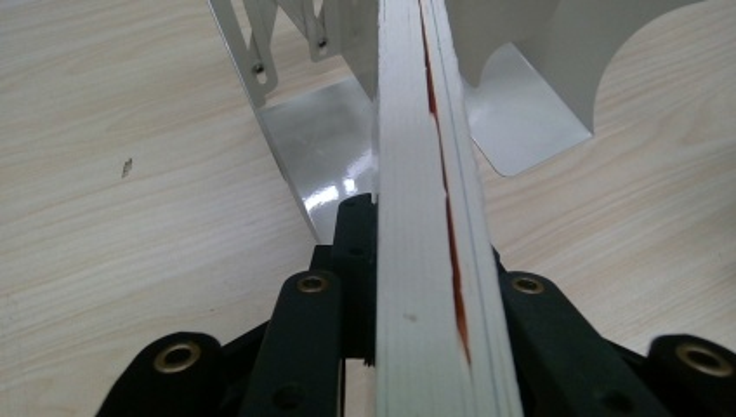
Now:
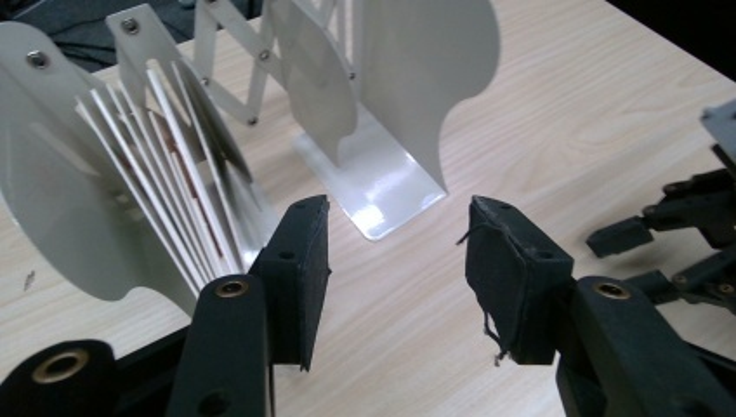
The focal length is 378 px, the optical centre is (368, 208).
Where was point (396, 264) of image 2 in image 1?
[532, 205]
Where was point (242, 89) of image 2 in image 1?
out of view
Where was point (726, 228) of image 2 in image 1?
out of view
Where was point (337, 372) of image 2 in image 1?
hidden
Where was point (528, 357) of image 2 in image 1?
on the gripper
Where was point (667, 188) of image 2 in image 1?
out of view
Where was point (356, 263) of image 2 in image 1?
[486, 197]
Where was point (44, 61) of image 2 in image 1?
out of view
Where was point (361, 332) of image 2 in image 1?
hidden
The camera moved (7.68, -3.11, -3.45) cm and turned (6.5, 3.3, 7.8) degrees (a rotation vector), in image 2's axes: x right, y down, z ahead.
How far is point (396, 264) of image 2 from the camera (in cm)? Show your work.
Match in image 1: (532, 205)
Lens distortion: small
Without the rotation = (532, 205) rotated by (-6.5, -3.3, -7.8) degrees = (508, 227)
Parallax in x = 508 − 396 = 112 px
Pixels from centre = 508 − 368 = 140 px
Depth = (focal length × move right − pixels from centre × move ahead) ÷ parallax = (378 × 7.68 − 140 × (-3.45)) ÷ 112 = (2903.04 − (-483)) ÷ 112 = 3386.04 ÷ 112 = 30.2 cm
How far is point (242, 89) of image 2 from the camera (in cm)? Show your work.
Match in image 1: out of view, so can't triangulate
Depth ≈ 40.4 cm
